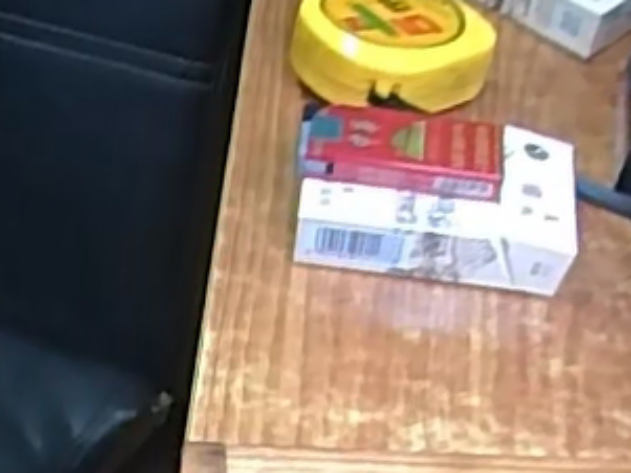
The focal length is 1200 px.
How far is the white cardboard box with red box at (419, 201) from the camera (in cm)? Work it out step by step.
Opposite edges: (300, 179), (576, 217)
Actual span ≈ 9.4 cm
Span in pixels = √((576 − 300)² + (217 − 179)²) = 279 px
Depth = focal length × actual span ÷ span in pixels = 1200 × 9.4 ÷ 279 = 40.4 cm
